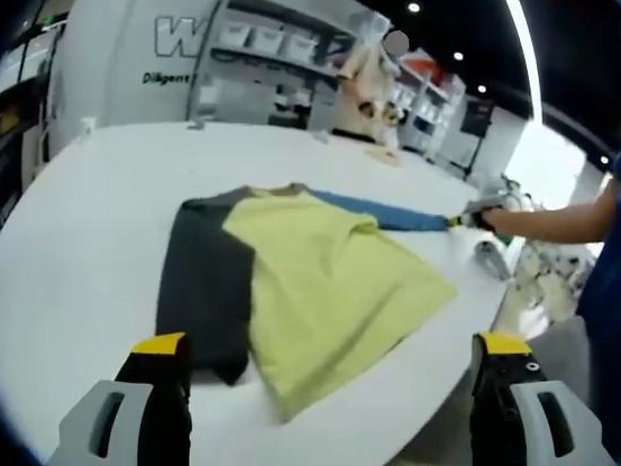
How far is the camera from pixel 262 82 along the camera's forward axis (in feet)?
7.855

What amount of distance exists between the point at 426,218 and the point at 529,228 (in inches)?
11.82

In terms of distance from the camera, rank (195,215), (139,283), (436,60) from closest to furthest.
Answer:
(139,283) → (195,215) → (436,60)

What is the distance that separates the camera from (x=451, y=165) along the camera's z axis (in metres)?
1.915

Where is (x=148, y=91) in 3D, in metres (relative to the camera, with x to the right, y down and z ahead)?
(-1.727, -1.447, 1.729)

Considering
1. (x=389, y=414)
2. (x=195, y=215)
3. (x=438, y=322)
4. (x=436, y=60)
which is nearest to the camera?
(x=389, y=414)

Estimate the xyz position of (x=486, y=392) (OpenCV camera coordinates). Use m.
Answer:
(0.062, 0.059, 0.054)

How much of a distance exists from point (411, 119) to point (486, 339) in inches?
154.83

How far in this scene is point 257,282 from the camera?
0.279 m

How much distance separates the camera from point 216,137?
30.10 inches

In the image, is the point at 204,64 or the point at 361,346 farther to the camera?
the point at 204,64

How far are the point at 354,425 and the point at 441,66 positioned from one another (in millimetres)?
5441

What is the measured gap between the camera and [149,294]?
0.221 m

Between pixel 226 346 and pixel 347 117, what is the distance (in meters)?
1.566

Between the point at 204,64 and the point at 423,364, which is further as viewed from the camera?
the point at 204,64

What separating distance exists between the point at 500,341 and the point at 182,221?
0.387 meters

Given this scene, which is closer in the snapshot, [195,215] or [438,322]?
[438,322]

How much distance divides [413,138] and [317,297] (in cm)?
427.0

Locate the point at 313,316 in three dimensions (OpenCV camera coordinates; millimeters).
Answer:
(3, 94, 260)

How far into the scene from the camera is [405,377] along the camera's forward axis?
0.214 meters

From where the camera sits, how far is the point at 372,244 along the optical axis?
1.404ft

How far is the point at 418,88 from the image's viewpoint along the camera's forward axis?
9.791ft

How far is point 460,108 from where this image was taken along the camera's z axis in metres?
3.997
